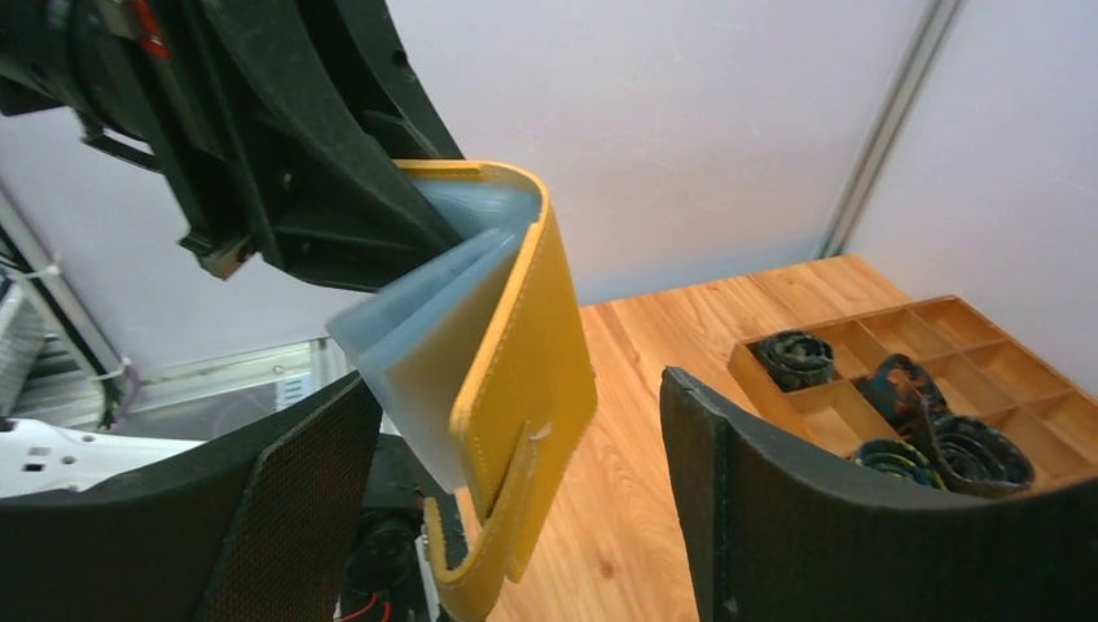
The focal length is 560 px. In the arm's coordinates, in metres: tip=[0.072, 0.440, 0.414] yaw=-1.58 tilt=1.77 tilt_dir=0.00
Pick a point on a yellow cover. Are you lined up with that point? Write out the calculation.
Yellow cover: pixel (523, 404)
Going straight down, the gripper lands at: (521, 381)
Gap right in the picture ≈ 0.001 m
Gap up in the picture ≈ -0.007 m
Picture right, in the arm's axes = (cos(yaw), sin(yaw)) = (cos(-1.58), sin(-1.58)) = (-0.009, -1.000)
Picture up, in the arm's axes = (-sin(yaw), cos(yaw)) = (1.000, -0.009)
Move = gap right × picture right + gap up × picture up = 0.001 × (-0.009, -1.000) + (-0.007) × (1.000, -0.009) = (-0.007, -0.001) m
New position = tip + move = (0.072, 0.440) + (-0.007, -0.001) = (0.065, 0.439) m
Length of the move = √((-0.007)² + (-0.001)²) = 0.007 m
Lined up (within 0.02 m)? 0.007 < 0.02, so yes
